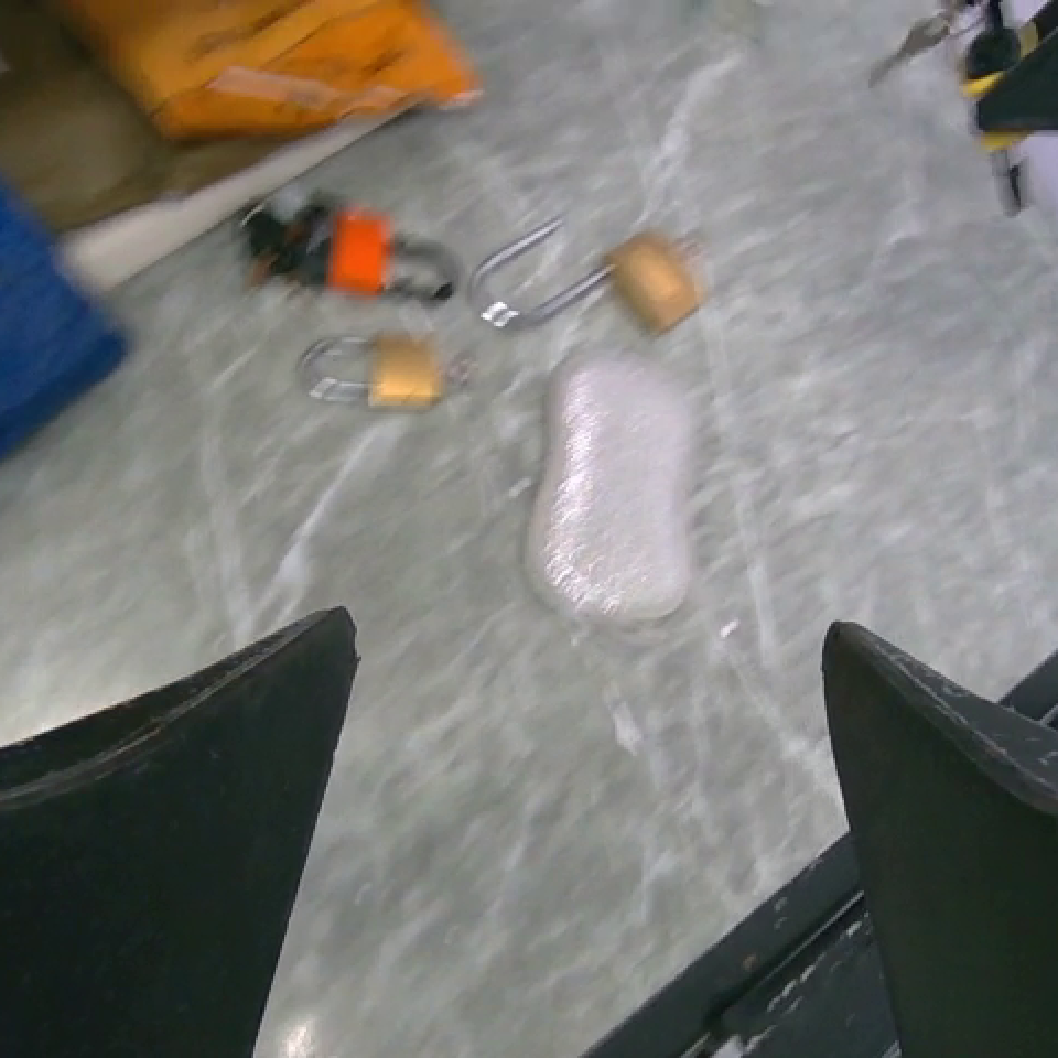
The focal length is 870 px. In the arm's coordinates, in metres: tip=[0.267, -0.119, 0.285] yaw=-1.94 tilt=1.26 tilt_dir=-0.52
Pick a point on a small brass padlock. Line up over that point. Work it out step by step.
Small brass padlock: pixel (400, 364)
Spot straight below the gripper: (353, 758)
Gap right in the picture ~ 0.000 m
Gap up in the picture ~ 0.192 m
Picture right, in the arm's axes = (cos(yaw), sin(yaw)) = (cos(-1.94), sin(-1.94)) = (-0.361, -0.933)
Picture up, in the arm's axes = (-sin(yaw), cos(yaw)) = (0.933, -0.361)
Move = gap right * picture right + gap up * picture up = 0.000 * (-0.361, -0.933) + 0.192 * (0.933, -0.361) = (0.179, -0.069) m
New position = tip + move = (0.267, -0.119) + (0.179, -0.069) = (0.446, -0.188) m
Length of the move = sqrt(0.179**2 + (-0.069)**2) = 0.192 m
Lined up before the move (within 0.02 m)? 0.192 >= 0.02, so no
